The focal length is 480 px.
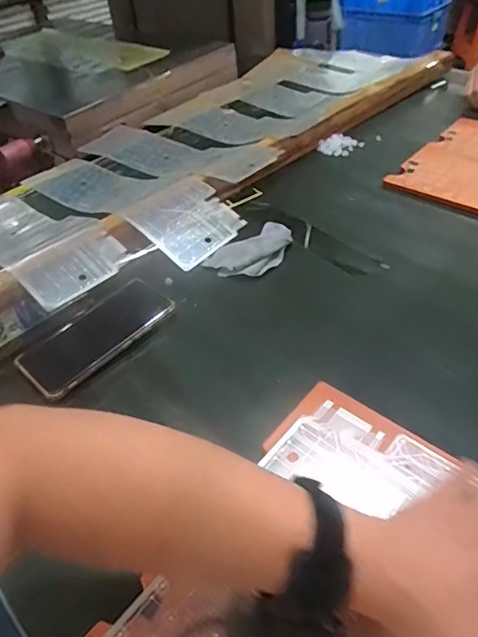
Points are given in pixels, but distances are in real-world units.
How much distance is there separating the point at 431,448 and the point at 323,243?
0.312 m

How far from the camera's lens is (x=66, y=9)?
2373 millimetres

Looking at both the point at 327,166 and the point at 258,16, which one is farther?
the point at 258,16

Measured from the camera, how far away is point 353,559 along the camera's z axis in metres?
0.257

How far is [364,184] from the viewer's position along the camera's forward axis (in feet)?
2.379

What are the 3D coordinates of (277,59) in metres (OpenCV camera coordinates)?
(0.099, -0.667, 1.249)

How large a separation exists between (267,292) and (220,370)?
0.117 meters

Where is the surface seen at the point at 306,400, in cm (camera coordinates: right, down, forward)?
(6.2, 7.5, 44.2)

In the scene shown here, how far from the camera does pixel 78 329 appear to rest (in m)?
0.552

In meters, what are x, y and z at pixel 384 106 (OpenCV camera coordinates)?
(0.279, -0.405, 0.926)

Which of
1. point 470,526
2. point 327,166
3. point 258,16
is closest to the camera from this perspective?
point 470,526

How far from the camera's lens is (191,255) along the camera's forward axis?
24.79 inches

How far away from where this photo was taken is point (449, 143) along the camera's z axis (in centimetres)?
78.9

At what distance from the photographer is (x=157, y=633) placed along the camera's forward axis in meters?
0.320

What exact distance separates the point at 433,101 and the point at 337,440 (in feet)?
2.891

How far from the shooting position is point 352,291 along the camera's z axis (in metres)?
0.569

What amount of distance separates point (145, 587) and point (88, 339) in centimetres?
28.8

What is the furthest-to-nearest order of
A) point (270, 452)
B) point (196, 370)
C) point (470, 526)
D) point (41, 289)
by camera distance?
point (41, 289) > point (196, 370) > point (270, 452) > point (470, 526)

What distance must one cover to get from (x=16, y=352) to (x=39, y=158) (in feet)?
2.396

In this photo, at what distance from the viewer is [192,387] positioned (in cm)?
50.4

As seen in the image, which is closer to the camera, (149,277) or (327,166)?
(149,277)

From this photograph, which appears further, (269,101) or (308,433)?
(269,101)

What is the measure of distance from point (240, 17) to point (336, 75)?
378mm
